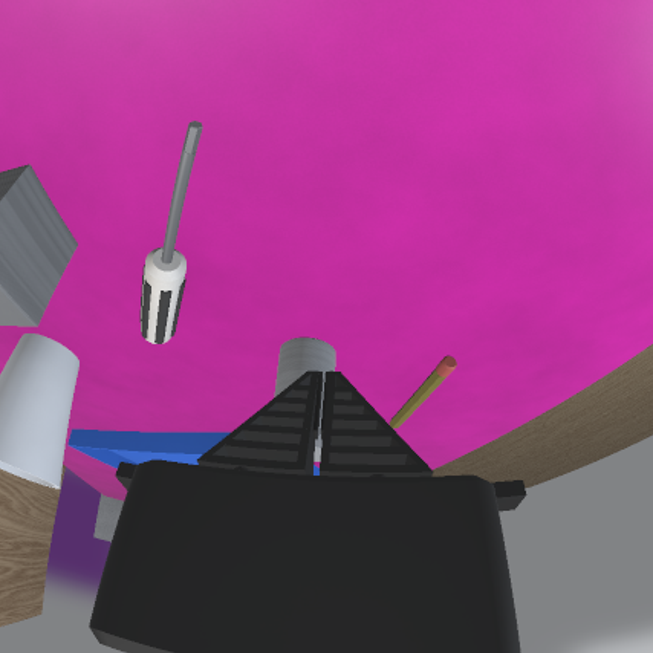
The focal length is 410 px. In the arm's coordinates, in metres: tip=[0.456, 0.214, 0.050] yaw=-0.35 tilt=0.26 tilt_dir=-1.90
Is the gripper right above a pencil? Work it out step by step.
Pencil: pixel (424, 390)
Where the gripper would land: (331, 266)
Offset right in the picture ≈ 0.058 m
Offset up in the picture ≈ -0.109 m
Picture right, in the arm's axes = (cos(yaw), sin(yaw)) = (cos(-0.35), sin(-0.35)) = (0.939, -0.343)
Picture up, in the arm's axes = (-sin(yaw), cos(yaw)) = (0.343, 0.939)
Move = offset right × picture right + offset up × picture up = 0.058 × (0.939, -0.343) + (-0.109) × (0.343, 0.939) = (0.017, -0.122) m
New position = tip + move = (0.456, 0.214) + (0.017, -0.122) = (0.473, 0.092) m
Distance to move = √(0.017² + (-0.122)²) = 0.123 m
Lined up (within 0.02 m)? 0.123 ≥ 0.02, so no
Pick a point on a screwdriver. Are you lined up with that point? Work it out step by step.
Screwdriver: pixel (168, 265)
Where the gripper would land: (331, 266)
Offset right in the picture ≈ -0.067 m
Offset up in the picture ≈ 0.015 m
Picture right, in the arm's axes = (cos(yaw), sin(yaw)) = (cos(-0.35), sin(-0.35)) = (0.939, -0.343)
Picture up, in the arm's axes = (-sin(yaw), cos(yaw)) = (0.343, 0.939)
Move = offset right × picture right + offset up × picture up = -0.067 × (0.939, -0.343) + 0.015 × (0.343, 0.939) = (-0.058, 0.037) m
New position = tip + move = (0.456, 0.214) + (-0.058, 0.037) = (0.398, 0.251) m
Distance to move = √((-0.058)² + 0.037²) = 0.069 m
Lined up (within 0.02 m)? 0.069 ≥ 0.02, so no
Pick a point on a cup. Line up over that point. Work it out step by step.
Cup: pixel (29, 412)
Where the gripper would land: (331, 266)
Offset right in the picture ≈ -0.198 m
Offset up in the picture ≈ -0.076 m
Picture right, in the arm's axes = (cos(yaw), sin(yaw)) = (cos(-0.35), sin(-0.35)) = (0.939, -0.343)
Picture up, in the arm's axes = (-sin(yaw), cos(yaw)) = (0.343, 0.939)
Move = offset right × picture right + offset up × picture up = -0.198 × (0.939, -0.343) + (-0.076) × (0.343, 0.939) = (-0.212, -0.003) m
New position = tip + move = (0.456, 0.214) + (-0.212, -0.003) = (0.244, 0.211) m
Distance to move = √((-0.212)² + (-0.003)²) = 0.212 m
Lined up before the move (within 0.02 m)? 0.212 ≥ 0.02, so no
